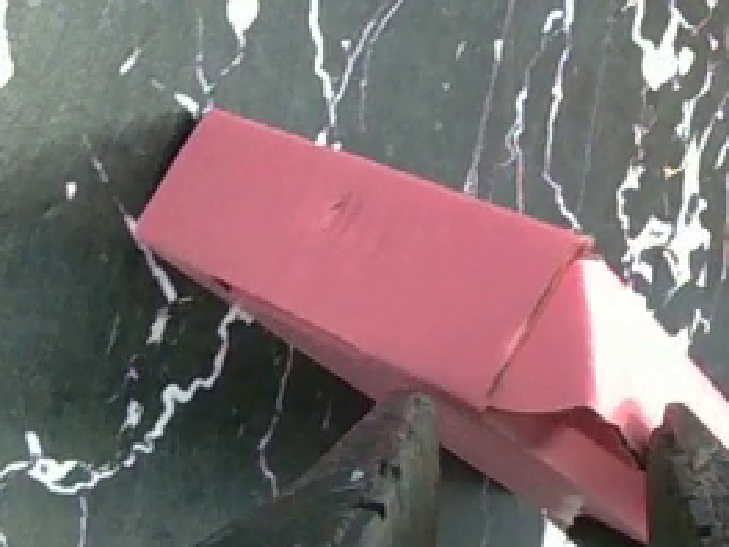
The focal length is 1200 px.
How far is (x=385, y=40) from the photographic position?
0.231 metres

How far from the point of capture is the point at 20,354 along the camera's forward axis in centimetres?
18.7

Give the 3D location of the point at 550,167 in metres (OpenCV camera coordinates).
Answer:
(0.044, -0.025, 0.274)

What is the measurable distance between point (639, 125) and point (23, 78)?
167 millimetres

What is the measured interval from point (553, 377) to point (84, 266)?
8.4 centimetres

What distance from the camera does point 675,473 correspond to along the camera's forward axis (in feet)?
0.374

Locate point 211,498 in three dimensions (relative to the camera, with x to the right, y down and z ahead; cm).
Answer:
(-2.6, 4.0, 21.7)

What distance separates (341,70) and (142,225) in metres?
0.050

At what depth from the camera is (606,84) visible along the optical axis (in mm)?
285

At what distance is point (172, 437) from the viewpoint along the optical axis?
20.9 centimetres

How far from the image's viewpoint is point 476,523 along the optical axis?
0.274 meters

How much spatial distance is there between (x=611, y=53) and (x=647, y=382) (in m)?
0.154

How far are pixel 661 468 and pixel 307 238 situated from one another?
0.234 ft

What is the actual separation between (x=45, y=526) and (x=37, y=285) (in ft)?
0.124

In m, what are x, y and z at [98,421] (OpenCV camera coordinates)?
(-0.041, 0.024, 0.198)

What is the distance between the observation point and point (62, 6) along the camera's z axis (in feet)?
0.601

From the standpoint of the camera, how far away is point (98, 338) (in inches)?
7.72

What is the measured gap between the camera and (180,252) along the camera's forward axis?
189 mm
